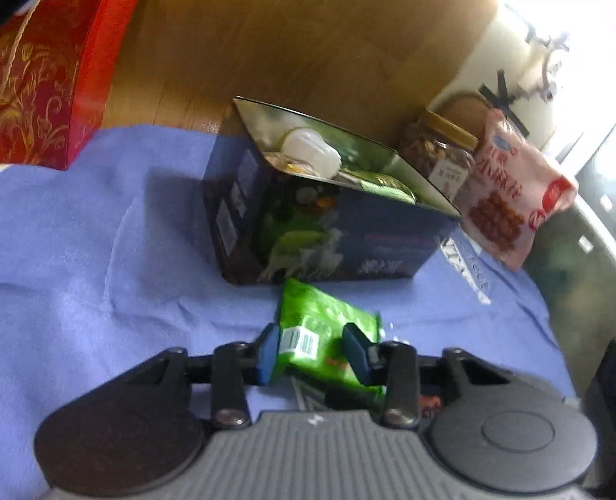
Q: Tell me whether point x=517, y=277 is closer to the camera than point x=422, y=263. Reply YES or NO.
A: NO
Q: What's the depth of point x=298, y=367 in this frame? Answer in m. Number only.
A: 0.131
Q: Which of these is closer to the viewer: point x=152, y=395 or point x=310, y=230?
A: point x=152, y=395
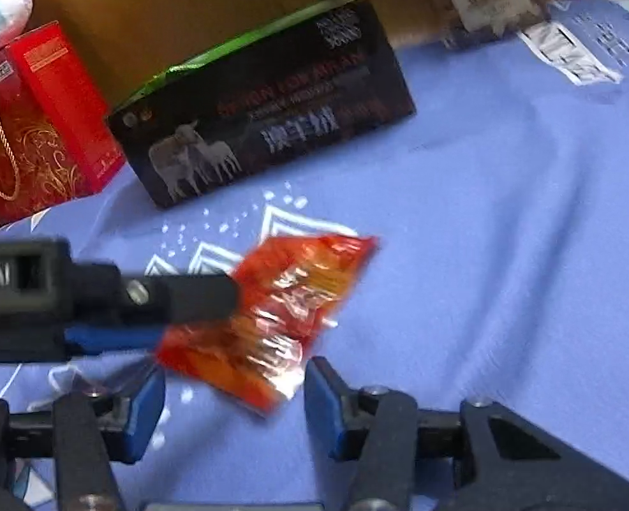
Q: Tell me whether point x=612, y=207 is closer to the camera than point x=440, y=114. Reply YES or NO.
A: YES
Q: What's the depth of point x=250, y=95 in this frame? Answer in m. Number only.
A: 0.289
Q: Which of these is closer to the viewer: point x=26, y=295 or point x=179, y=363?
A: point x=26, y=295
